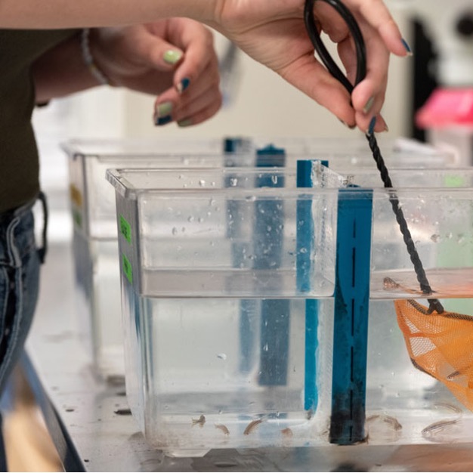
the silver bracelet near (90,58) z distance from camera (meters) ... 1.003
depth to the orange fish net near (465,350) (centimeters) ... 80.0
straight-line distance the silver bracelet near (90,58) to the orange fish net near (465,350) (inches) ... 14.8
